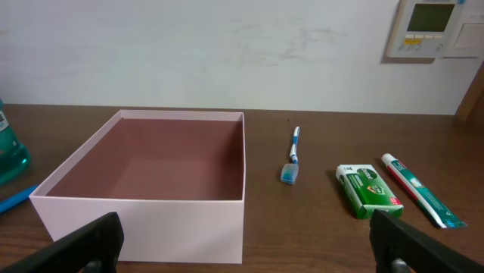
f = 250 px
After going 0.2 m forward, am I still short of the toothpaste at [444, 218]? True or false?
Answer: false
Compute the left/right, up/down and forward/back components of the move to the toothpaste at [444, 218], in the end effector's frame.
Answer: right by 0.26 m, then down by 0.15 m, then forward by 0.17 m
